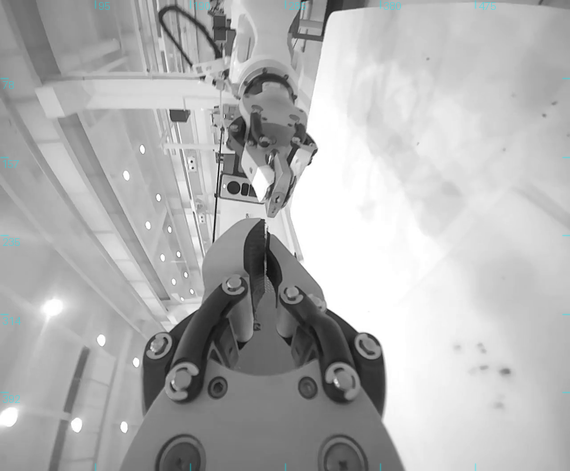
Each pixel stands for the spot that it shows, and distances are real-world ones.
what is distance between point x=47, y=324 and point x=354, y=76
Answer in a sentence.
distance from point x=47, y=324 to point x=354, y=76 is roughly 489.4 cm
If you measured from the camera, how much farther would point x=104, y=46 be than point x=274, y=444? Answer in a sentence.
Taking point x=274, y=444 as the reference, point x=104, y=46 is farther away by 343.0 cm.
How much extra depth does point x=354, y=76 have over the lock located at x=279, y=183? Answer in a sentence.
The distance from the camera to point x=354, y=76 exceeds that to the lock located at x=279, y=183 by 20.9 cm.
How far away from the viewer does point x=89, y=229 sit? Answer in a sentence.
The range from the camera to point x=89, y=229 is 415.3 cm.
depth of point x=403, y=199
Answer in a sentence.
From the viewpoint of this photo, point x=403, y=199 is 28.1 cm away.
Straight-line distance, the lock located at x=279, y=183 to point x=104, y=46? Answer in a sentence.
Between the lock located at x=279, y=183 and point x=104, y=46, the distance is 562.2 cm.
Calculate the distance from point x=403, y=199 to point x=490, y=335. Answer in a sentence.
The estimated distance from point x=490, y=335 to point x=403, y=199 is 17.6 cm.
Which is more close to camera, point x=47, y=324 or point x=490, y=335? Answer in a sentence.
Of point x=47, y=324 and point x=490, y=335, the one in front from the camera's view is point x=490, y=335.
